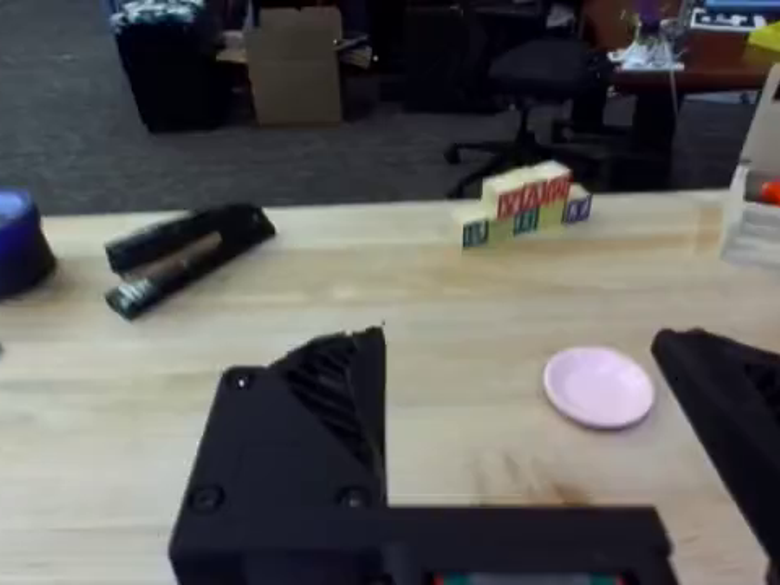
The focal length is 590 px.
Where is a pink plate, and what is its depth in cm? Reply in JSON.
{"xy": [598, 390], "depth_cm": 44.7}
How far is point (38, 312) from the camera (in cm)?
55.8
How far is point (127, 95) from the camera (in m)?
3.437
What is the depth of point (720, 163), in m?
2.458
